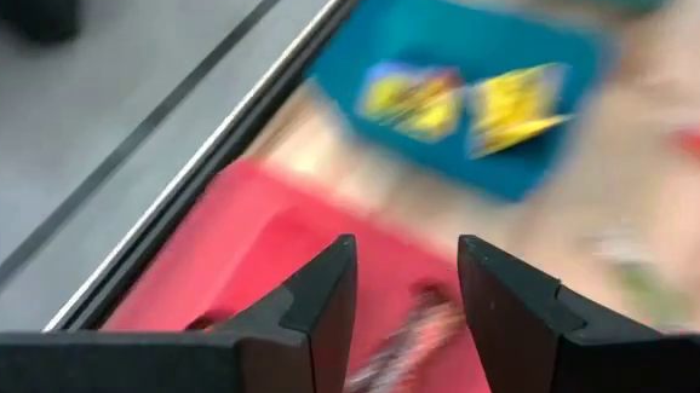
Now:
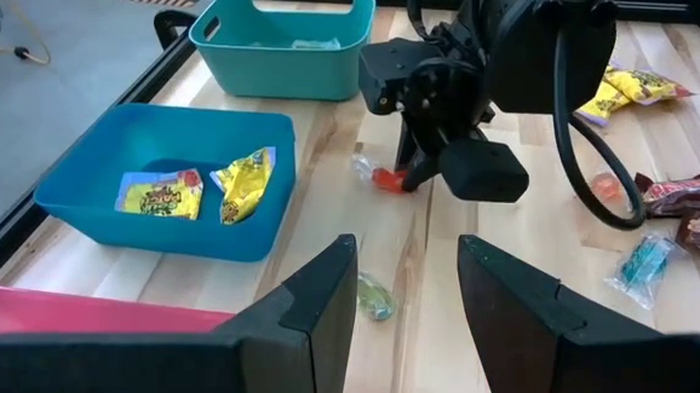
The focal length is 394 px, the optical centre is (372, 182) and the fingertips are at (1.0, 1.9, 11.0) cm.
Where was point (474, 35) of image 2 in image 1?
out of view
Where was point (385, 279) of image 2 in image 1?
[677, 279]
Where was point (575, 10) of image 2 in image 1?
out of view
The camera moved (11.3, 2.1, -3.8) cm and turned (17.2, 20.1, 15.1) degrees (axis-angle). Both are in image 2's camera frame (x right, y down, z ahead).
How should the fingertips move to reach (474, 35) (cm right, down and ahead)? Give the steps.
Match in image 1: out of view, so can't triangulate
Estimated depth ≈ 26.0 cm
Right of the camera = (x - centre x) * depth / focal length = (474 - 372) * 26.0 / 394 = 6.7 cm
Down from the camera = (y - centre y) * depth / focal length = (35 - 182) * 26.0 / 394 = -9.7 cm
Offset = (right, down, depth) - fingertips = (6.7, -9.7, 26.0) - (1.0, 1.9, 11.0) = (5.7, -11.6, 15.0) cm
Between the fingers? no
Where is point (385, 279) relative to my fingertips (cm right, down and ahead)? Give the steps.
Match in image 1: (677, 279)
Lens distortion: small
Corrected for the turn = (677, 279) rotated by (-17.2, -20.1, -15.1) degrees = (540, 323)
Parallax in x = 540 - 385 = 155 px
Pixels from centre = 540 - 372 = 168 px
Depth = (focal length * move right - pixels from centre * move ahead) / parallax = (394 * 11.3 - 168 * (-3.8)) / 155 = (4452.2 - (-638.4)) / 155 = 5090.6 / 155 = 32.8 cm
Right of the camera = (x - centre x) * depth / focal length = (385 - 372) * 32.8 / 394 = 1.1 cm
Down from the camera = (y - centre y) * depth / focal length = (279 - 182) * 32.8 / 394 = 8.1 cm
Offset = (right, down, depth) - fingertips = (1.1, 8.1, 32.8) - (1.0, 1.9, 11.0) = (0.1, 6.2, 21.8) cm
Between the fingers? no
